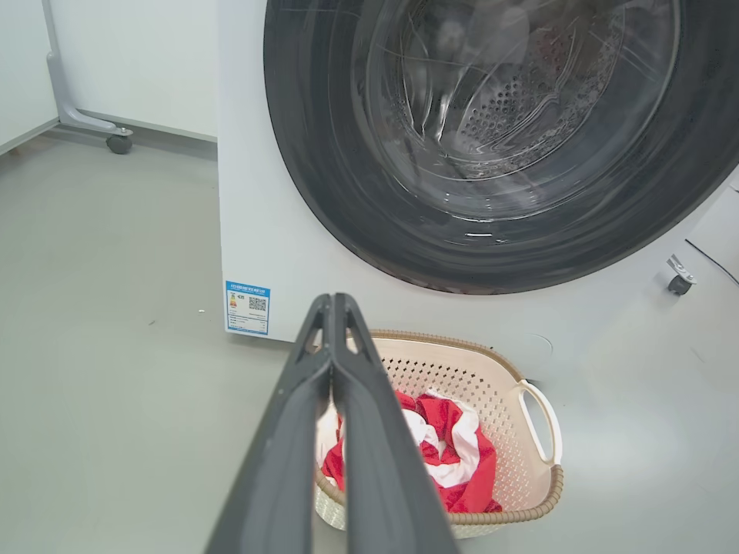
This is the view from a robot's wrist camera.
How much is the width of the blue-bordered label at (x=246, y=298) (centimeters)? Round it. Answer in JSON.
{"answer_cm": 7}
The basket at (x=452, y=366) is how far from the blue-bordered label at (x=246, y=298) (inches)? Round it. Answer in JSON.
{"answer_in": 13}
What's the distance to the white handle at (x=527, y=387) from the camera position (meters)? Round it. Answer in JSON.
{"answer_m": 0.49}
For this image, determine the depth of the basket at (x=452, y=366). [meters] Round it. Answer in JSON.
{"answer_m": 0.56}
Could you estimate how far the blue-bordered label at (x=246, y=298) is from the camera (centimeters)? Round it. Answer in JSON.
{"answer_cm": 61}
